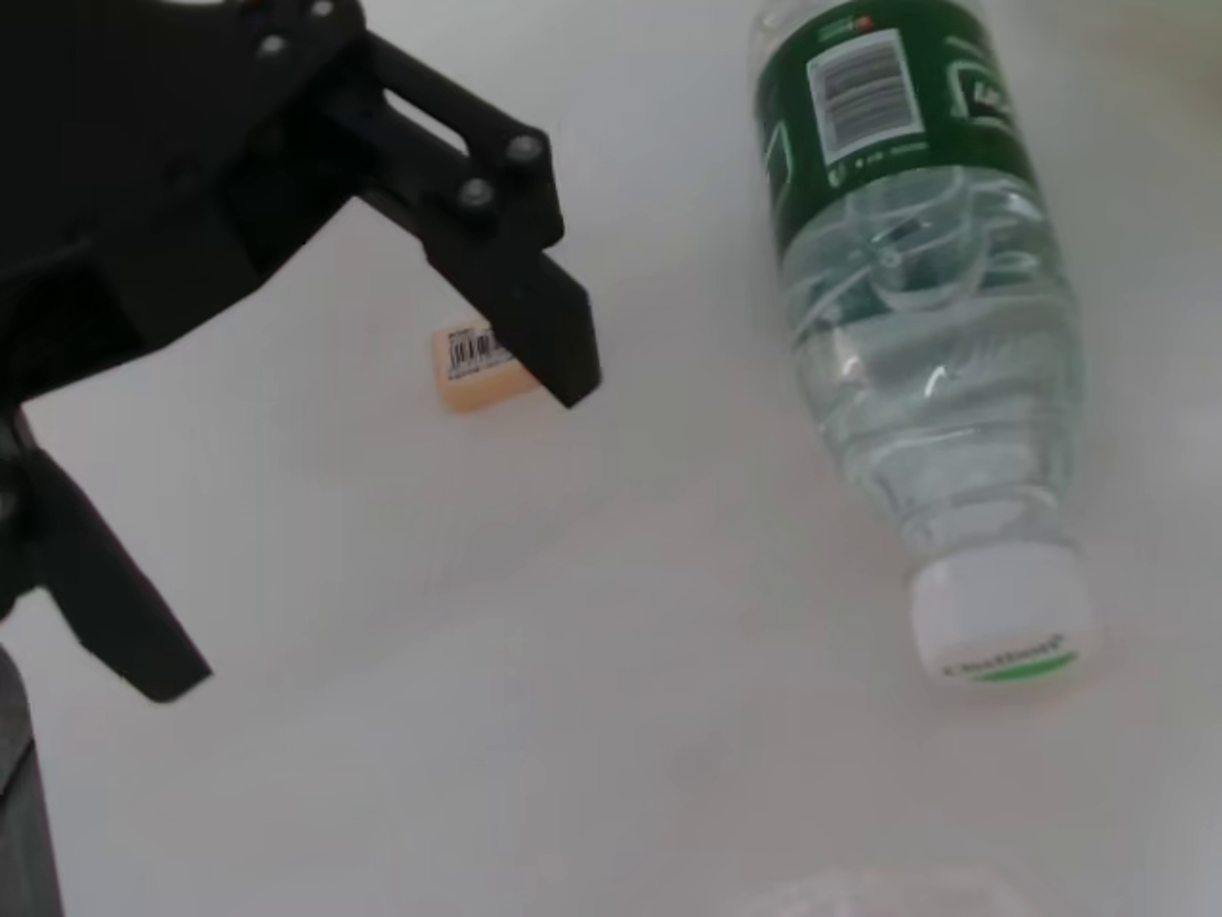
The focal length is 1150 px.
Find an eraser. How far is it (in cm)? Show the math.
Pixel: (482, 365)
Endpoints: (468, 327), (494, 403)
Apparent span = √((494 − 468)² + (403 − 327)²) = 80 px
Physical span ≈ 2.2 cm
Depth = focal length × physical span / apparent span = 1150 × 2.2 / 80 = 31.6 cm
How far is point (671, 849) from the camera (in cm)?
24.5
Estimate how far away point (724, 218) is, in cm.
32.5
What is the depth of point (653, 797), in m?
0.252
